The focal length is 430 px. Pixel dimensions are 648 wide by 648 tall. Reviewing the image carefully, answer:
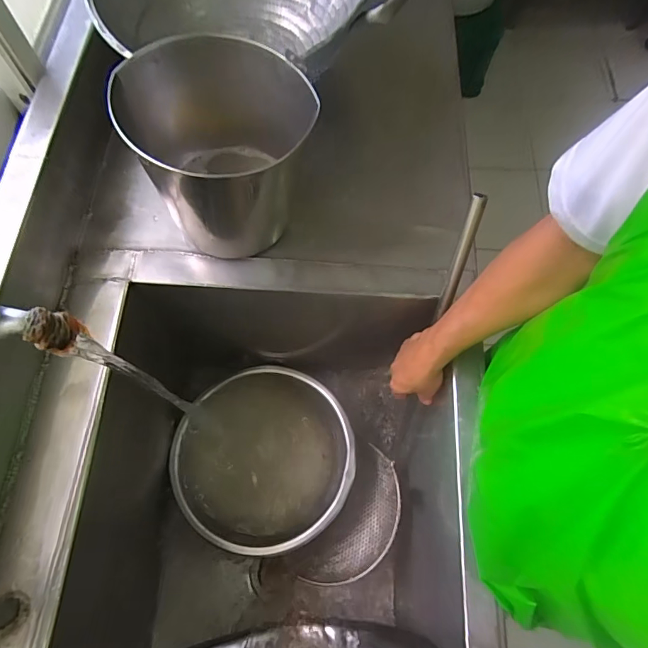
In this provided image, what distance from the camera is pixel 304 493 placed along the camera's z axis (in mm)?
823

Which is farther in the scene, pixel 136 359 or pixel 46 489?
pixel 136 359

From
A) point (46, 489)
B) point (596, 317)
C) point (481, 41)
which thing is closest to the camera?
point (596, 317)

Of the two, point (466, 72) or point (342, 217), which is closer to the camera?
point (342, 217)

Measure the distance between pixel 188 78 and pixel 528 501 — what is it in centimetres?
60.2

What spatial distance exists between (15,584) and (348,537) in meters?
0.536

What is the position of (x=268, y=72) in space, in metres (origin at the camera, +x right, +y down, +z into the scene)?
(-0.070, -0.297, 0.535)

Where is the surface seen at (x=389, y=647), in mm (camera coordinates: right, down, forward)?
(103, 517, 640)

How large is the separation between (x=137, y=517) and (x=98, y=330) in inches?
14.92

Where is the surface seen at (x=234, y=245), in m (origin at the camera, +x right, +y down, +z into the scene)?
(-0.132, -0.110, 0.623)

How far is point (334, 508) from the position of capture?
0.748 m

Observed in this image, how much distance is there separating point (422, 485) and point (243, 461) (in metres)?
0.351

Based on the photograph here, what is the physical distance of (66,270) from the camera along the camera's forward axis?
23.42 inches

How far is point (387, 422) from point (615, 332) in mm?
673

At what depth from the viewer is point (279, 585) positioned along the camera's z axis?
797 millimetres

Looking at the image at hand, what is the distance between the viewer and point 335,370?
36.37 inches

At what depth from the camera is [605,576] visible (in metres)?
0.248

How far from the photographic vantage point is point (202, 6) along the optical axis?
2.639ft

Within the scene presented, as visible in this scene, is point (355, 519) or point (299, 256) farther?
point (355, 519)

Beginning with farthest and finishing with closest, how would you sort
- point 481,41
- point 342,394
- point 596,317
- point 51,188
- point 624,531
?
point 481,41 > point 342,394 > point 51,188 > point 596,317 > point 624,531

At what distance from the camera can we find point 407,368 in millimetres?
609

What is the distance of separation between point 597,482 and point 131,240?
62.6 cm

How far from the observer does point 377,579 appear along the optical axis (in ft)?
2.616
